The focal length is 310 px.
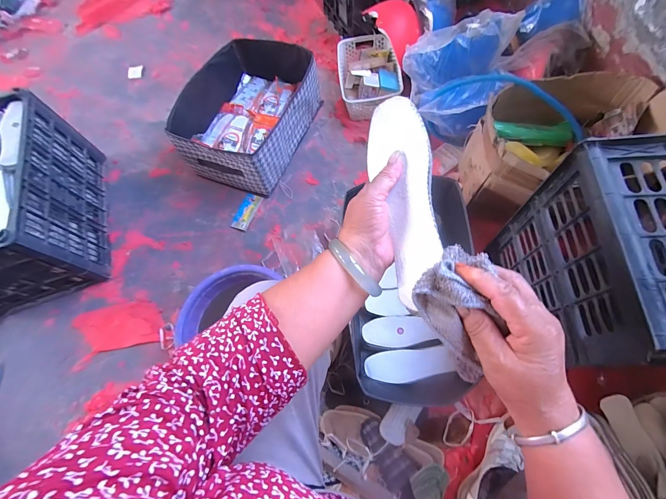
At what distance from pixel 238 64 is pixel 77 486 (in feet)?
3.86

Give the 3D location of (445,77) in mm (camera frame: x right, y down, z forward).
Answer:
(303, -459, 826)

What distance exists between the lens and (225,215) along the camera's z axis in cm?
96.8

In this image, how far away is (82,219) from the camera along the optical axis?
93.3 cm

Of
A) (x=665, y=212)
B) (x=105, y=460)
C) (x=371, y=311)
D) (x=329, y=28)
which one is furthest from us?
(x=329, y=28)

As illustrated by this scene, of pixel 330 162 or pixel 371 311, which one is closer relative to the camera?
pixel 371 311

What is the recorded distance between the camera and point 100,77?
4.279ft

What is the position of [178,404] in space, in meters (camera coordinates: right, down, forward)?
(-0.119, 0.121, 0.245)

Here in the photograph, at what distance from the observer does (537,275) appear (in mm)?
533

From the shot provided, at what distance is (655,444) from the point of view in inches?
24.24

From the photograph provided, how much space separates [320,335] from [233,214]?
2.494 feet

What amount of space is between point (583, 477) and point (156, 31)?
1836mm

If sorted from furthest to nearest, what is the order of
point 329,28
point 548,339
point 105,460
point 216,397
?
1. point 329,28
2. point 216,397
3. point 548,339
4. point 105,460

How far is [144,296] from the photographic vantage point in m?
0.91

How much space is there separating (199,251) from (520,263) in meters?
0.84

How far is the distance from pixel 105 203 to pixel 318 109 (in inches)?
30.52

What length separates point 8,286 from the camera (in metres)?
0.86

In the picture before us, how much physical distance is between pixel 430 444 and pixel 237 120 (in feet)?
3.48

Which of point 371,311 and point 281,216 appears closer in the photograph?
point 371,311

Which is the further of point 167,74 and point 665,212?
point 167,74

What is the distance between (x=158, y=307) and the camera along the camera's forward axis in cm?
90.5

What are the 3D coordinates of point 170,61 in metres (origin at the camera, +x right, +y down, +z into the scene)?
(-0.677, -0.789, 1.341)

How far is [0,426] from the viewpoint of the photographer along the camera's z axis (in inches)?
34.65
